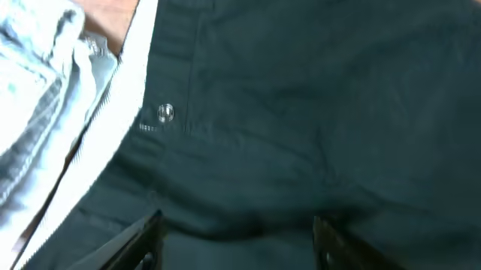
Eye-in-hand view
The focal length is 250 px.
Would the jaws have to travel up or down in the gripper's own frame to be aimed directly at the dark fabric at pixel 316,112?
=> down
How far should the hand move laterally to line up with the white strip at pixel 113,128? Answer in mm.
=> left 115 mm
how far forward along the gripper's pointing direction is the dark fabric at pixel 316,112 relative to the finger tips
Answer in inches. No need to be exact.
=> 7 in
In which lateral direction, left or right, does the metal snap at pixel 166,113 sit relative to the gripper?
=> left
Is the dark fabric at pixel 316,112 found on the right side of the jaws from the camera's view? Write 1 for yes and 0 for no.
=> 1
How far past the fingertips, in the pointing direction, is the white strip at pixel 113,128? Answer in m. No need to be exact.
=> 0.13 m
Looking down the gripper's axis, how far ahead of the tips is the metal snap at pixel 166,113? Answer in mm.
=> 144 mm
